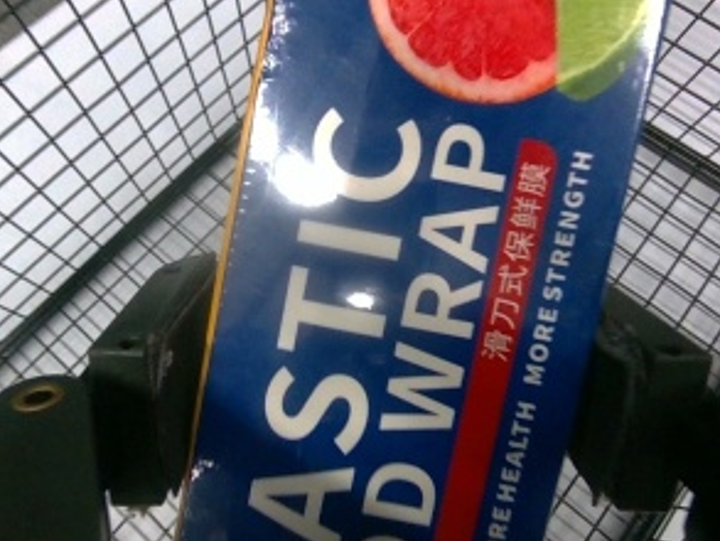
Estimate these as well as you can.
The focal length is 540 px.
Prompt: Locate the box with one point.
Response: x=411, y=284

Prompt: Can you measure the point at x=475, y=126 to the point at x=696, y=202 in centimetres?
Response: 20.3 cm

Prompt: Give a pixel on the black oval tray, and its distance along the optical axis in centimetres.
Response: black oval tray not found

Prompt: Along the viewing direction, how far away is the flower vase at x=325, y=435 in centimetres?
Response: not visible

